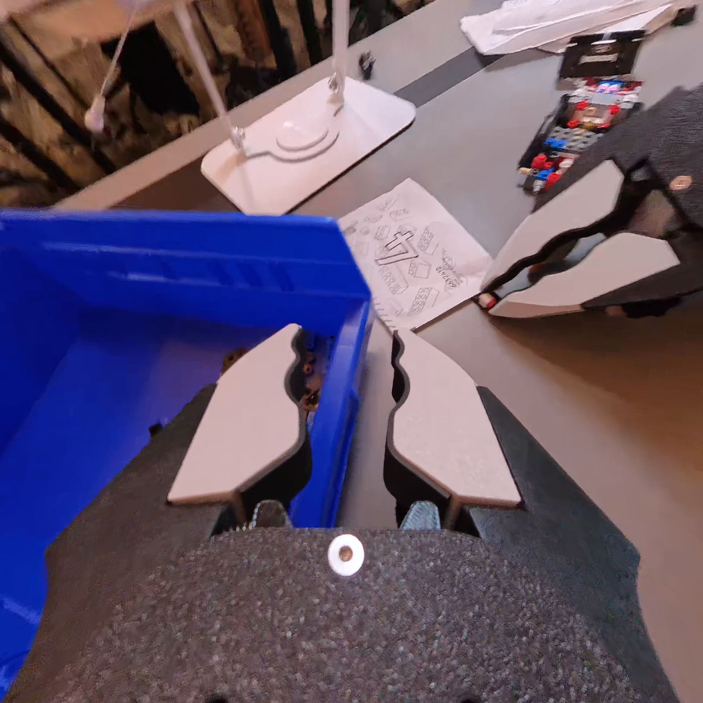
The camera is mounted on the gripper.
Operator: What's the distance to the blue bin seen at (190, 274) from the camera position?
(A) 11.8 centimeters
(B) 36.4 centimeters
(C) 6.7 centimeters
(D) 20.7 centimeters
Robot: D
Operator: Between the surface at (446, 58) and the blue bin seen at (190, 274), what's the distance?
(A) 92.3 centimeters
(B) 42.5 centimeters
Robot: B
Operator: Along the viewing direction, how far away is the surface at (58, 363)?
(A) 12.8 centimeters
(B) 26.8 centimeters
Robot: B
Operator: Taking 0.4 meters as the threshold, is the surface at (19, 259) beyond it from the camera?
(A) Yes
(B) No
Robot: B
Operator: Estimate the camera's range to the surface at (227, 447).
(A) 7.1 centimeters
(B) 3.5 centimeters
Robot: A
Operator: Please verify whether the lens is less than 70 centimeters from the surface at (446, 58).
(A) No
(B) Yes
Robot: B
